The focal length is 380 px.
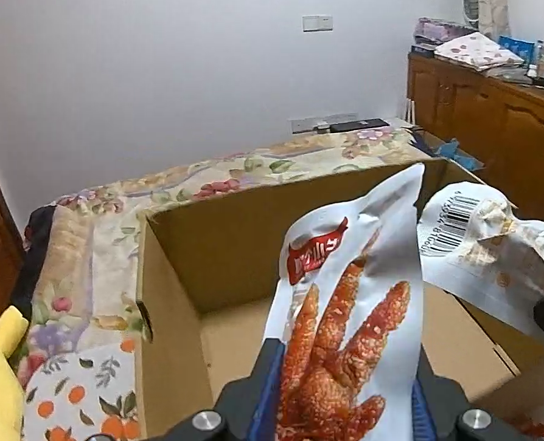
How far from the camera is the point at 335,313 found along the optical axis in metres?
0.108

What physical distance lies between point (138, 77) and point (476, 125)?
174.5 centimetres

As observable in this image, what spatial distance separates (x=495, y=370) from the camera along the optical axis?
0.880 ft

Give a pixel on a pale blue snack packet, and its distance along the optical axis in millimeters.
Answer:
[342, 372], 95 millimeters

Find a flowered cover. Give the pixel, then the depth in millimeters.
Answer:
[87,390], 309 millimeters

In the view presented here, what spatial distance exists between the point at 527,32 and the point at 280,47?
1.365m

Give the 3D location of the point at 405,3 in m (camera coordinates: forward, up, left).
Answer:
(1.867, 1.323, -0.723)

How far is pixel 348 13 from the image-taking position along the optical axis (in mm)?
1848

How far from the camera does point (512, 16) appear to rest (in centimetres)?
155.7

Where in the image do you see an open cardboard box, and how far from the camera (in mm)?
(178, 251), 338 mm

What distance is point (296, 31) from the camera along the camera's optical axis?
1.855 m

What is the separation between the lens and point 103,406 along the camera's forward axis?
0.962 ft

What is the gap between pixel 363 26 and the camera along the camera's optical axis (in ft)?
6.263

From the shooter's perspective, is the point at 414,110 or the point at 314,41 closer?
the point at 314,41

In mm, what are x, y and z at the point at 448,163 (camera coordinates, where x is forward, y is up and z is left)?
(355, 62, -181)

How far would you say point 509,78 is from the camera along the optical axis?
1.367 metres

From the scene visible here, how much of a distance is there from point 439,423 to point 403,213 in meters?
0.070

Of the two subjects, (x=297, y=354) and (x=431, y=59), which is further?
(x=431, y=59)

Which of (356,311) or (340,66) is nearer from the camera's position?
(356,311)

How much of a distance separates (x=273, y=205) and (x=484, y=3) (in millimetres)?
2024
